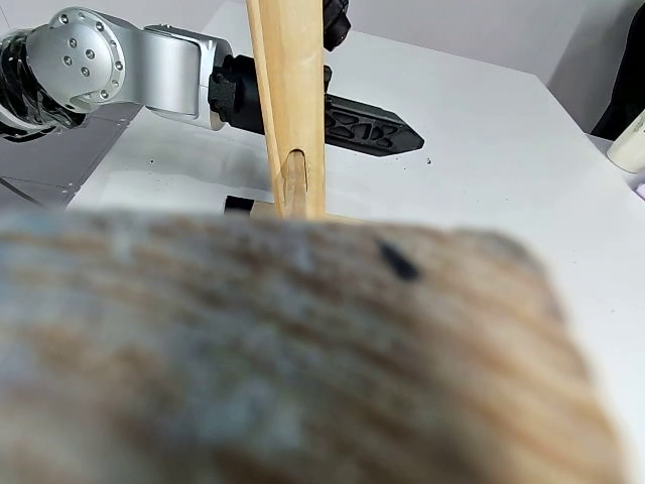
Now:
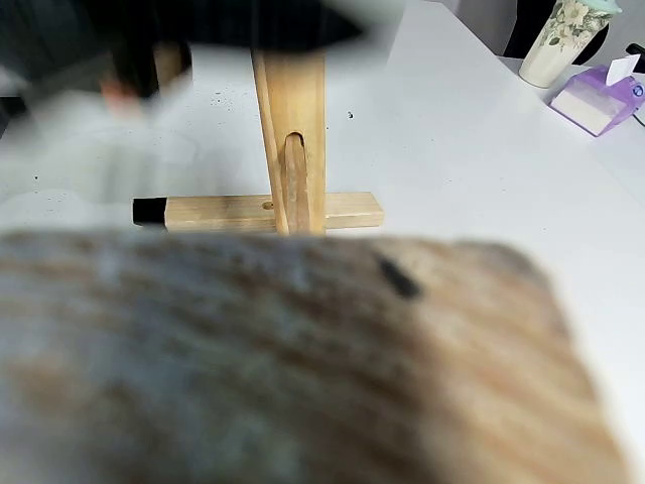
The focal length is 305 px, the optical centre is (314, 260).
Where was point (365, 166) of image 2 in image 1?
[434, 210]
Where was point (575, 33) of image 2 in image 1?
out of view
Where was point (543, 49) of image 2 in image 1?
[637, 135]
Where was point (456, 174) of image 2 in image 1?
[525, 237]
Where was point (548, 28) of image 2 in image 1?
[644, 117]
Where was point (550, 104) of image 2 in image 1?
[636, 189]
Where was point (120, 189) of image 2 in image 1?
[216, 184]
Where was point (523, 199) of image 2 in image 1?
[594, 276]
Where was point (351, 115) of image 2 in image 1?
[429, 161]
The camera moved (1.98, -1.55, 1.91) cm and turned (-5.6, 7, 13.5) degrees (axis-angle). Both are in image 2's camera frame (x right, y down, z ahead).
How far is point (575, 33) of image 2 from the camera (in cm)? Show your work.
Match in image 1: out of view, so can't triangulate
Depth by eye ≈ 48.7 cm
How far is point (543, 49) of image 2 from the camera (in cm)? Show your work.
Match in image 1: (637, 135)
Lens distortion: small
Without the rotation = (637, 135) rotated by (5.6, -7, -13.5) degrees = (544, 49)
Parallax in x = 544 - 543 = 1 px, too small to triangulate
Depth by eye ≈ 52.9 cm
